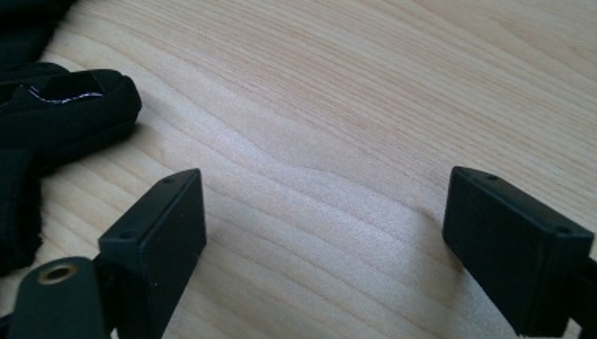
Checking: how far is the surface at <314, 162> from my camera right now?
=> 11.8 cm
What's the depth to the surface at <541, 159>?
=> 11.9 cm
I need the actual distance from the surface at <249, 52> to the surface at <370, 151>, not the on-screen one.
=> 6.7 cm
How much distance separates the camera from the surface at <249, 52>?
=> 14.3 cm
